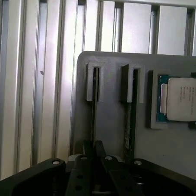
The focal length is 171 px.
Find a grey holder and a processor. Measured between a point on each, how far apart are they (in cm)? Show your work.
Grey holder: at (110, 97), depth ≈ 17.5 cm
Processor: at (184, 99), depth ≈ 16.5 cm
Difference across the image ≈ 7.1 cm
Depth difference = 17.5 − 16.5 = 1.0 cm
Total distance = √(difference across the image² + depth difference²) = √(7.1² + 1.0²) = 7.2 cm
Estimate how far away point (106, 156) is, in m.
0.114
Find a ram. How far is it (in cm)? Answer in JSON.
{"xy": [93, 118], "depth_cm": 17.1}
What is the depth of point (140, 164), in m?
0.100
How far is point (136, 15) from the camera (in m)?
0.181
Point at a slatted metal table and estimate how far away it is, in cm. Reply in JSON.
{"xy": [28, 97], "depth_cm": 18.0}
